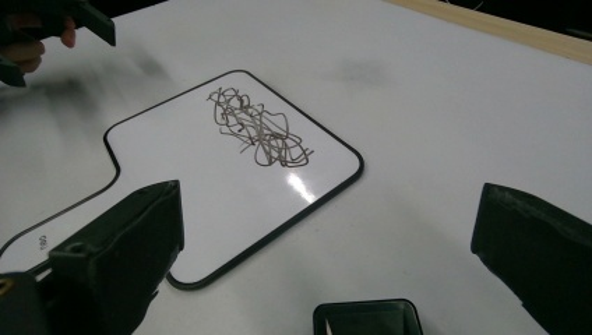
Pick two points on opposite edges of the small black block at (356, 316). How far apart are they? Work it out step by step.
True span ≈ 4.9 cm
Opposite edges: (313, 316), (418, 316)
Span in pixels = 418 - 313 = 105 px
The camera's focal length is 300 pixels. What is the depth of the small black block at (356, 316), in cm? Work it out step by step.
Depth = focal length · true span / span in pixels = 300 · 4.9 / 105 = 14.0 cm
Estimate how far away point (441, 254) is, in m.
0.19
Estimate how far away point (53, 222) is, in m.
0.23
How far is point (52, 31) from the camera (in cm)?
30.9
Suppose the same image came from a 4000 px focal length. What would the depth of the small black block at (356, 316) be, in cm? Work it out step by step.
Depth = focal length · true span / span in pixels = 4000 · 4.9 / 105 = 186.7 cm
